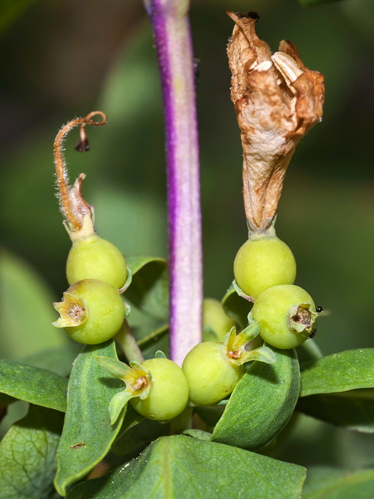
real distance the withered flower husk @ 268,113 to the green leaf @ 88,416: 36 millimetres
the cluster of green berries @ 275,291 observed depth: 99 millimetres
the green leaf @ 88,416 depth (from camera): 99 millimetres
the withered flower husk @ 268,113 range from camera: 100 millimetres
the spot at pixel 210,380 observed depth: 99 millimetres
